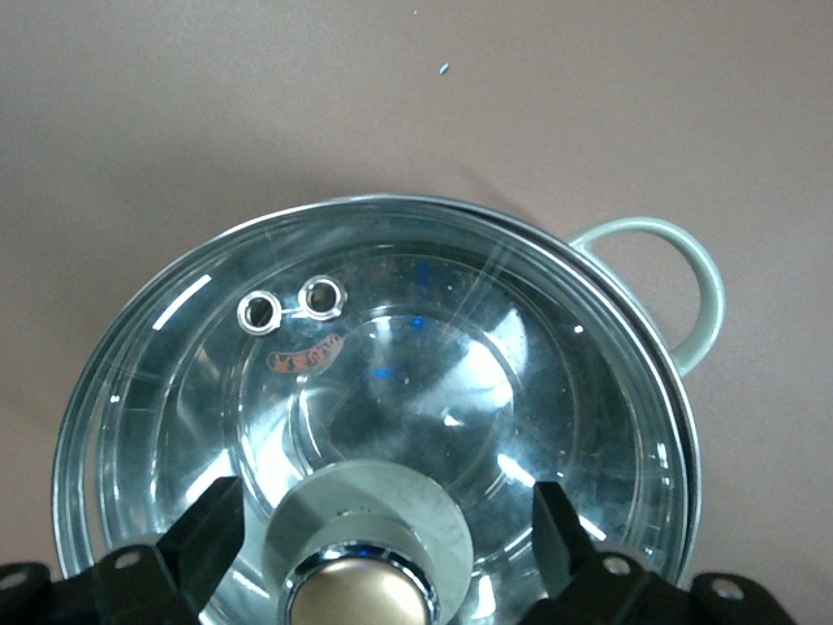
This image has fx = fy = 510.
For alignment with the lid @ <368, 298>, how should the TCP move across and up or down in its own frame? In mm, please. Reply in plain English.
The sideways and vertical offset from the gripper's axis to the lid @ <368, 298> is 13 millimeters left and 65 millimeters up.
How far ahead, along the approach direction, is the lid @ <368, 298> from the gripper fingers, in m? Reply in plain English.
In the pointing direction, the distance still to close between the jaws and the lid @ <368, 298> is 0.071 meters.
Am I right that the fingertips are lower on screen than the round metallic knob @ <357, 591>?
Nope.
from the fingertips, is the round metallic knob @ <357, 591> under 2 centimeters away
nope
